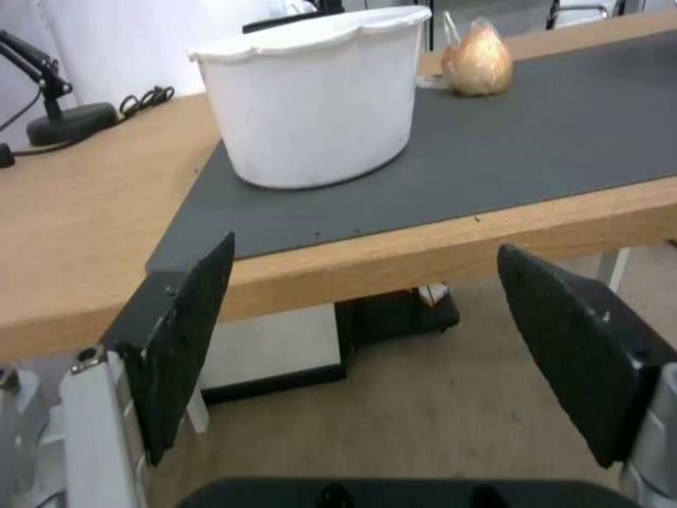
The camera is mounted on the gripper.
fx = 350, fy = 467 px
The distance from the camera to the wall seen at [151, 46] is 764 millimetres.
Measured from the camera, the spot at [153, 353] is 78 millimetres away.
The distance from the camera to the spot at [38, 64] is 600 millimetres.
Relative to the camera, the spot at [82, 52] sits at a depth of 763 millimetres.
